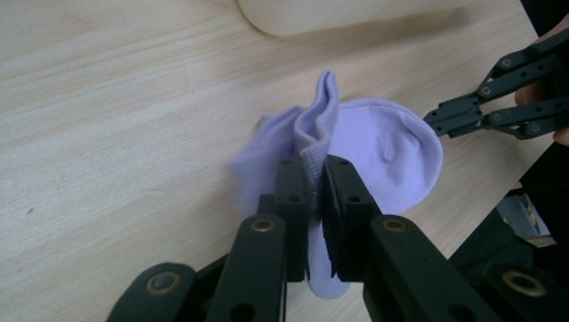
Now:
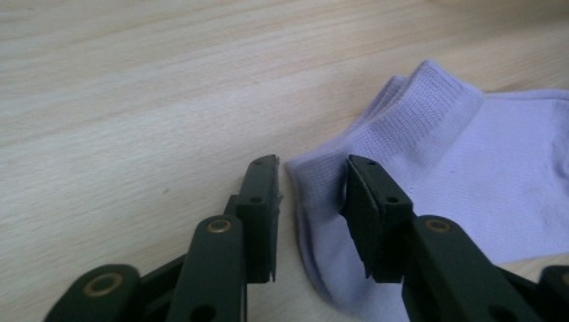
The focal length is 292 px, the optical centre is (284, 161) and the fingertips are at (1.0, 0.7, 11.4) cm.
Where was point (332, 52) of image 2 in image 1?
[179, 87]
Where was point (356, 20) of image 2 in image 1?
[201, 60]
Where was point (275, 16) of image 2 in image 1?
[127, 63]
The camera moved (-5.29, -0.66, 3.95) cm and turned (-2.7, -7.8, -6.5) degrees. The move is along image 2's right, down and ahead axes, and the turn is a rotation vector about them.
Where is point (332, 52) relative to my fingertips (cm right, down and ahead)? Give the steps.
Same point in image 1: (179, 87)
Lens distortion: small
With the camera's turn undone = (179, 87) rotated by (2.7, 7.8, 6.5) degrees = (230, 66)
Parallax in x = 230 - 332 = -102 px
Pixels from centre = 230 - 284 = -54 px
Depth = (focal length * move right - pixels from centre * move ahead) / parallax = (292 * (-5.29) - (-54) * 3.95) / (-102) = (-1544.68 - (-213.3)) / (-102) = -1331.38 / (-102) = 13.1 cm
Right of the camera = (x - centre x) * depth / focal length = (332 - 284) * 13.1 / 292 = 2.2 cm
Down from the camera = (y - centre y) * depth / focal length = (52 - 161) * 13.1 / 292 = -4.9 cm
Offset = (right, down, depth) - fingertips = (2.2, -4.9, 13.1) - (1.0, 0.7, 11.4) = (1.2, -5.6, 1.7) cm
Between the fingers? no
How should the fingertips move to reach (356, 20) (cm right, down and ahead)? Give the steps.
Same point in image 1: (201, 60)
Lens distortion: small
With the camera's turn undone = (201, 60) rotated by (2.7, 7.8, 6.5) degrees = (254, 41)
Parallax in x = 254 - 356 = -102 px
Pixels from centre = 254 - 284 = -30 px
Depth = (focal length * move right - pixels from centre * move ahead) / parallax = (292 * (-5.29) - (-30) * 3.95) / (-102) = (-1544.68 - (-118.5)) / (-102) = -1426.18 / (-102) = 14.0 cm
Right of the camera = (x - centre x) * depth / focal length = (356 - 284) * 14.0 / 292 = 3.5 cm
Down from the camera = (y - centre y) * depth / focal length = (20 - 161) * 14.0 / 292 = -6.8 cm
Offset = (right, down, depth) - fingertips = (3.5, -6.8, 14.0) - (1.0, 0.7, 11.4) = (2.5, -7.5, 2.6) cm
Between the fingers? no
